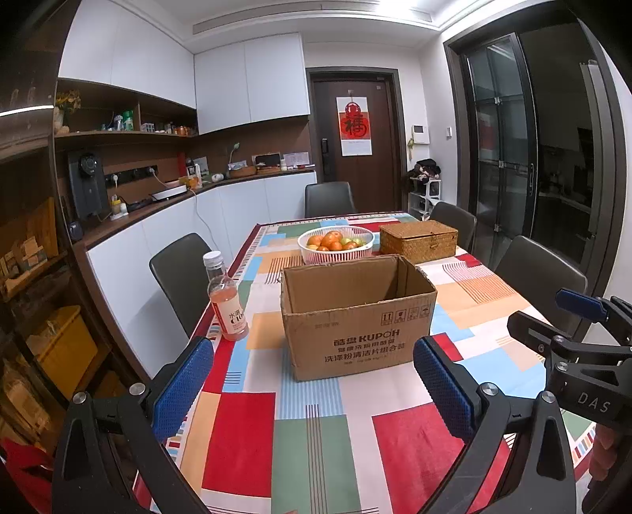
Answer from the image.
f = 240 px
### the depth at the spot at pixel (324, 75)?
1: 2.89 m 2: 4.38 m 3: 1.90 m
3: 1.90 m

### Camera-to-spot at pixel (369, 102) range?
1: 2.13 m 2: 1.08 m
1: 2.13 m

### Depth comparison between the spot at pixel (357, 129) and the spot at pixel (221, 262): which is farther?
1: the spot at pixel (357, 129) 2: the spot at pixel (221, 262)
1: the spot at pixel (357, 129)

